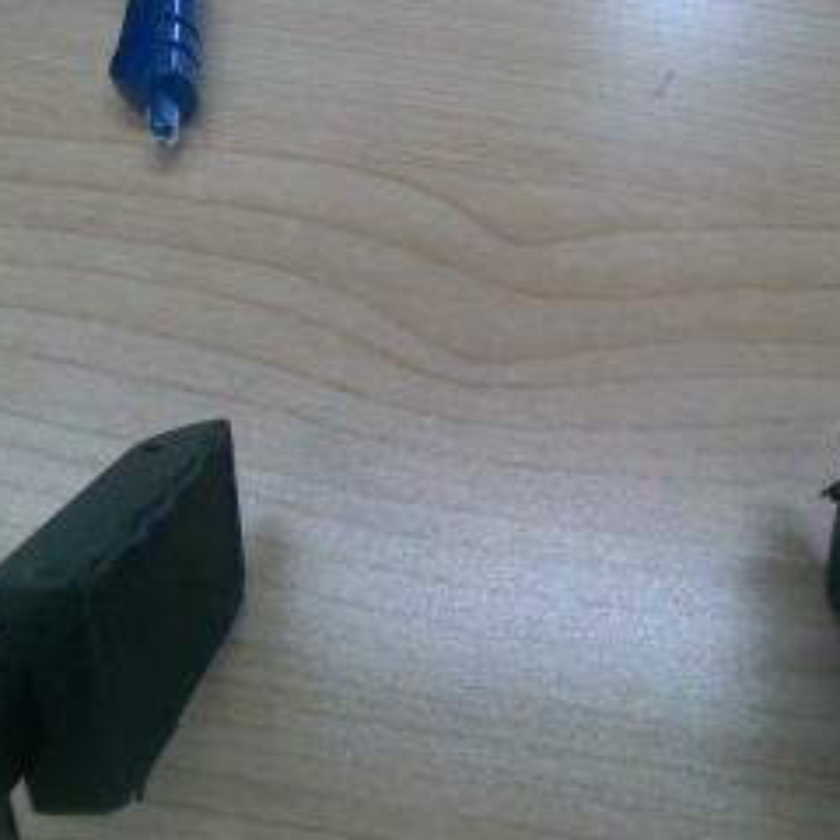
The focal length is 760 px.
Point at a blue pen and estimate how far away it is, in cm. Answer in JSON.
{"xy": [155, 61], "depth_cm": 14.1}
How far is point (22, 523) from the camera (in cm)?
10.8
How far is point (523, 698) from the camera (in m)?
0.097
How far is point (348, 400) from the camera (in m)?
0.117
